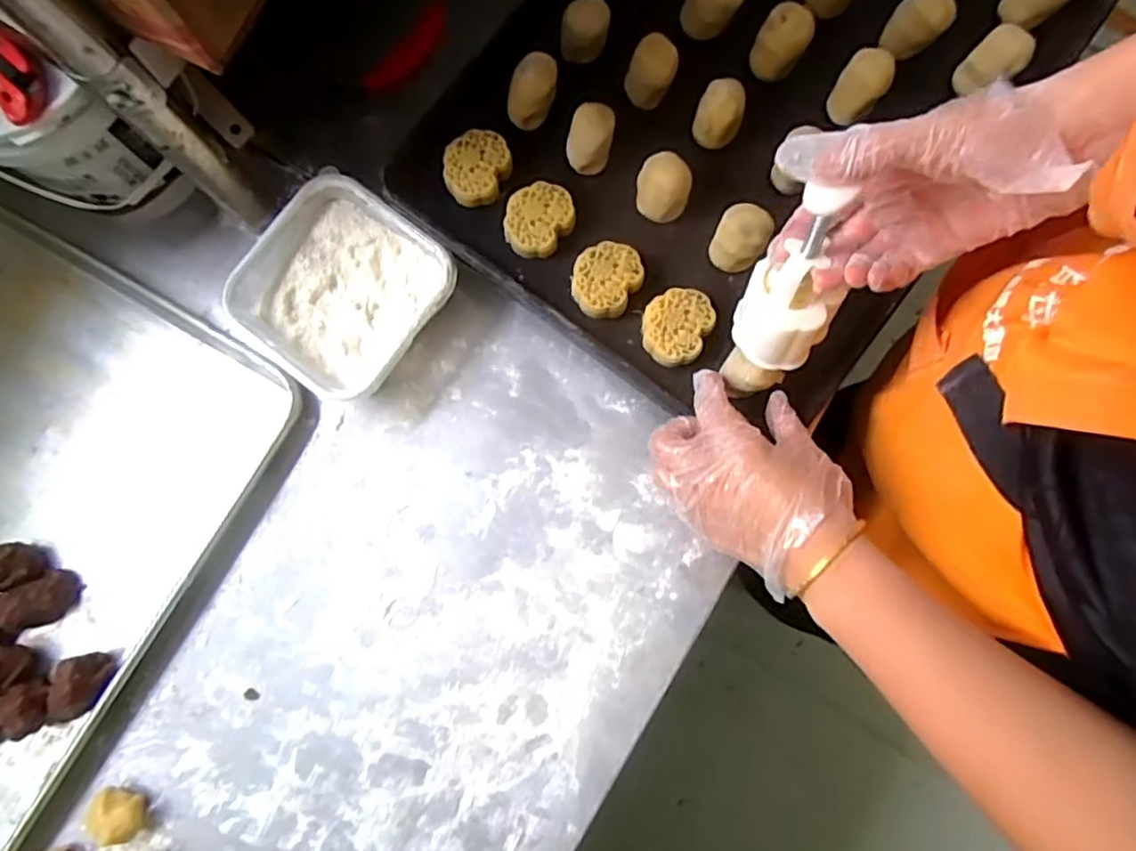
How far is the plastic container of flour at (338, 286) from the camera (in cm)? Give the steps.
Endpoints: (403, 218), (284, 369)
True size ≈ 16.8 cm
Size in the image = √((403 − 284)² + (369 − 218)²) = 192 px
Focal length ≈ 680 px
Depth = focal length × true size / size in the image = 680 × 16.8 / 192 = 59.5 cm
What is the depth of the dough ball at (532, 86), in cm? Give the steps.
Endpoints: (543, 52), (521, 130)
True size ≈ 6.7 cm
Size in the image = √((543 − 521)² + (130 − 52)²) = 81 px
Depth = focal length × true size / size in the image = 680 × 6.7 / 81 = 56.2 cm
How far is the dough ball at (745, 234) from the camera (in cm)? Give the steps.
Endpoints: (756, 205), (724, 272)
True size ≈ 5.9 cm
Size in the image = √((756 − 724)² + (272 − 205)²) = 74 px
Depth = focal length × true size / size in the image = 680 × 5.9 / 74 = 54.2 cm
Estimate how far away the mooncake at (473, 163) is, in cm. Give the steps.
Endpoints: (477, 128), (477, 207)
True size ≈ 6.7 cm
Size in the image = 207 − 128 = 79 px
Depth = focal length × true size / size in the image = 680 × 6.7 / 79 = 57.7 cm
